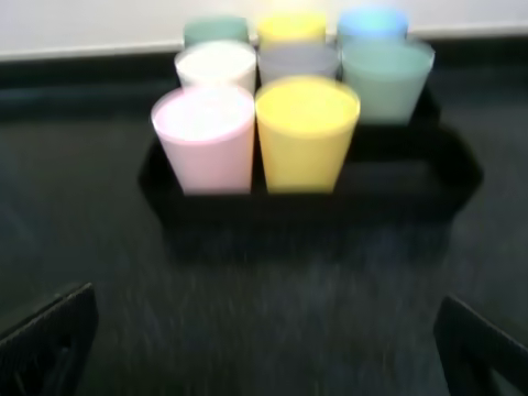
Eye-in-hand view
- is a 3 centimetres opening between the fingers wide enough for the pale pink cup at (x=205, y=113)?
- No.
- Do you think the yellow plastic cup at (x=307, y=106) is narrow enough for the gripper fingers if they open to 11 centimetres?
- Yes.
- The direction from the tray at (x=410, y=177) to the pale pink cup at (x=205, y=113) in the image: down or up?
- Up.
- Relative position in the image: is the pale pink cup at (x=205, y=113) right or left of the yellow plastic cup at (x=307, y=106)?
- Left.
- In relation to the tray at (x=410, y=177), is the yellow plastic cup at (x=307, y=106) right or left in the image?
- Left.
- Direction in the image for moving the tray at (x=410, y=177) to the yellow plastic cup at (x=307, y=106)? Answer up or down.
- Up.
